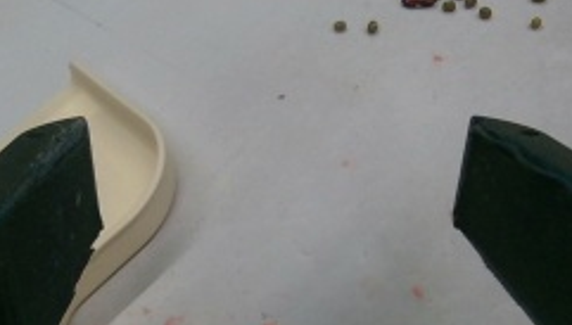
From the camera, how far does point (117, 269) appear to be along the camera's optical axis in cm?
17.4

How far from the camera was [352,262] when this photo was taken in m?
0.164

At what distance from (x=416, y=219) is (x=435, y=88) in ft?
0.191

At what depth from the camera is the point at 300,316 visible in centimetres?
15.6

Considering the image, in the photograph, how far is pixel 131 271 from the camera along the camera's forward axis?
175 mm

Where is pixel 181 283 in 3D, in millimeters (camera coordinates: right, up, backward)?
(-35, -41, -169)

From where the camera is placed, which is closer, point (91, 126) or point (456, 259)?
point (456, 259)

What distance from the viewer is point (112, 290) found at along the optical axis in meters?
0.172

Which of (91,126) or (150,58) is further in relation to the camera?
(150,58)

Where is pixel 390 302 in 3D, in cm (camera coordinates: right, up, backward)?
(3.1, -4.2, -15.4)

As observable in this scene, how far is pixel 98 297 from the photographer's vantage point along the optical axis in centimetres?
17.1

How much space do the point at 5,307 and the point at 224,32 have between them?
194 millimetres

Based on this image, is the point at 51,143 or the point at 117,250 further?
the point at 117,250

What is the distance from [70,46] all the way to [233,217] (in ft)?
0.491

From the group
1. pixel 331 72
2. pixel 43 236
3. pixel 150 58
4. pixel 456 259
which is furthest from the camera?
pixel 150 58

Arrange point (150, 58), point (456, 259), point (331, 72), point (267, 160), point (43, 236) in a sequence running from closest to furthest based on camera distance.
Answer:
point (43, 236), point (456, 259), point (267, 160), point (331, 72), point (150, 58)

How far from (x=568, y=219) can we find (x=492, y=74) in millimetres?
130

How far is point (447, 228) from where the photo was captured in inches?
6.49

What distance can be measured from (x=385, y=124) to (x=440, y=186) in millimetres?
33

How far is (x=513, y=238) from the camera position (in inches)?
3.73

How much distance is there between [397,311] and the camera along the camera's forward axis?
0.152m

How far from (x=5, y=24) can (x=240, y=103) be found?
17.1cm

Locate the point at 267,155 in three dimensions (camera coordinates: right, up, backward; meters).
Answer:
(-0.008, 0.003, -0.196)
